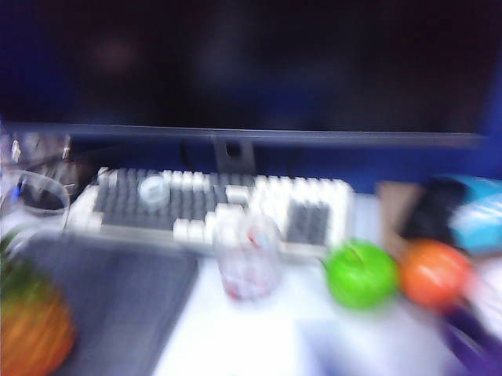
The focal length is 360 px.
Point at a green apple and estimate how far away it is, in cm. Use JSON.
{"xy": [361, 272], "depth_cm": 39.2}
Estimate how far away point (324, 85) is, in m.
0.39
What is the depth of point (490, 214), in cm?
44.7
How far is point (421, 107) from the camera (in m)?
0.38
